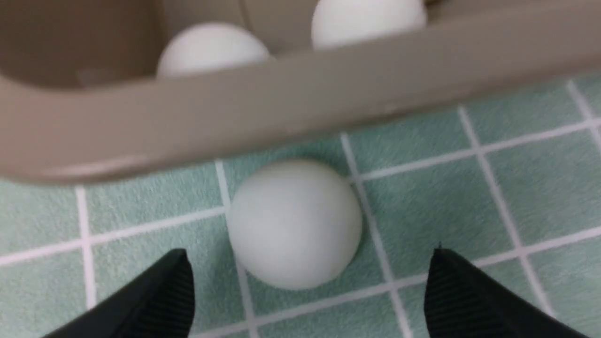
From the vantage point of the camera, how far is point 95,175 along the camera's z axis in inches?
2.66

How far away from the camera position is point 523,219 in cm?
16.0

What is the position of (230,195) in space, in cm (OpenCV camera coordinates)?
(-2.6, 0.8, 15.2)

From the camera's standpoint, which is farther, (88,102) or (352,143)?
(352,143)

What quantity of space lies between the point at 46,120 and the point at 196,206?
8.3cm

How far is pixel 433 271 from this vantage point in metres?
0.114

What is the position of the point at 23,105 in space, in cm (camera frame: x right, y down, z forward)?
(-4.5, -1.1, 6.9)

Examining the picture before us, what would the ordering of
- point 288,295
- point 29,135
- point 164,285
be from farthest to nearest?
point 288,295, point 164,285, point 29,135

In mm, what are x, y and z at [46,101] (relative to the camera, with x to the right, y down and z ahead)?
(-42, -12, 70)

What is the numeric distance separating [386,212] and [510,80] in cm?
8.2

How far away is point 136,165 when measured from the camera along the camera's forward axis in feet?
0.224

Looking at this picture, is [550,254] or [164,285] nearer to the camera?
[164,285]

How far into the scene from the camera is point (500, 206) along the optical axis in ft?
0.527

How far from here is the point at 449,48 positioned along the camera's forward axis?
8.0 cm

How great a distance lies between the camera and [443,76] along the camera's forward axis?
0.256ft

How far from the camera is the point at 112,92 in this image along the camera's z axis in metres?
0.072

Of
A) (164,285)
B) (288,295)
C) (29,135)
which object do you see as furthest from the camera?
(288,295)

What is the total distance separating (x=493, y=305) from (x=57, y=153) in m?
0.084

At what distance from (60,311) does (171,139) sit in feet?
0.318

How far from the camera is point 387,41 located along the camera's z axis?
0.263 ft

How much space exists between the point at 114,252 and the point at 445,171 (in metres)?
0.122

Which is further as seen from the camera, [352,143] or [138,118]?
[352,143]

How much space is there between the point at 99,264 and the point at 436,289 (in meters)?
0.105
